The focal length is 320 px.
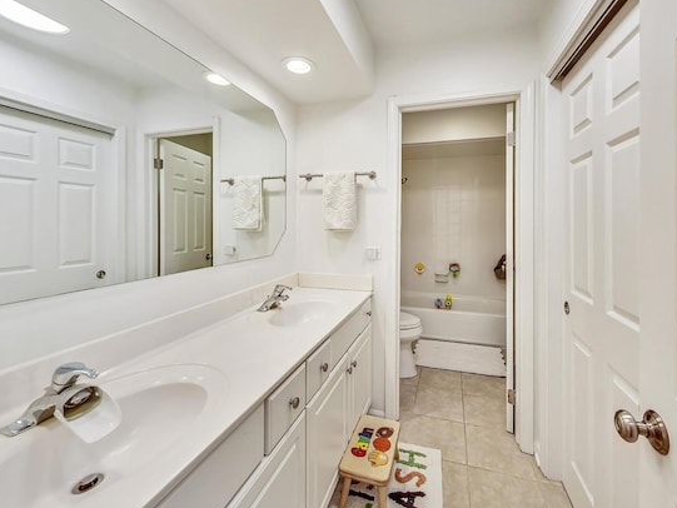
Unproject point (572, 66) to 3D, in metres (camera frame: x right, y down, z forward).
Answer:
(0.98, -0.78, 1.32)

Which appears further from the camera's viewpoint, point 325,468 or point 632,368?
point 325,468

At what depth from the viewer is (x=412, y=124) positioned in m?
2.78

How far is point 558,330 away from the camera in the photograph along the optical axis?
4.76 feet

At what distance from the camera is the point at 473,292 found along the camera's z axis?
3.58 m

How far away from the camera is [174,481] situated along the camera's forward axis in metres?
0.53

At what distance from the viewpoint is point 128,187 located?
1.03 meters

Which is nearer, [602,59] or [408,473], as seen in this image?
[602,59]

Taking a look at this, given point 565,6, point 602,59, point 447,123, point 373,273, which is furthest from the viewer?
point 447,123

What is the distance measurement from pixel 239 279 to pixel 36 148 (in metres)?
0.92

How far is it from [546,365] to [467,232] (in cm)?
228

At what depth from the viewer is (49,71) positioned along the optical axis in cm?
83

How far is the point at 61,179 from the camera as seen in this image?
0.85 m

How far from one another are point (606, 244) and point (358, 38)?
1460 millimetres

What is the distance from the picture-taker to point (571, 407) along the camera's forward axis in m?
1.34

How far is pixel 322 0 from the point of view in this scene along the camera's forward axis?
118cm

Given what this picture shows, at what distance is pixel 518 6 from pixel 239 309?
206 centimetres

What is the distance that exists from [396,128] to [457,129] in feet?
3.38

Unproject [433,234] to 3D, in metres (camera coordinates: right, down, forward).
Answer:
(1.12, -0.23, 3.72)

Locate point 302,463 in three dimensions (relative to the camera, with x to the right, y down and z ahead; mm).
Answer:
(-120, 691, 1027)

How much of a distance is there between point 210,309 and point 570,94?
5.92 ft

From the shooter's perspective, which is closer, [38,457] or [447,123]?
[38,457]

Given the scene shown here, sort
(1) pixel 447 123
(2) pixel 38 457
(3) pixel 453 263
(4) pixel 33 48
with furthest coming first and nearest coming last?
(3) pixel 453 263, (1) pixel 447 123, (4) pixel 33 48, (2) pixel 38 457
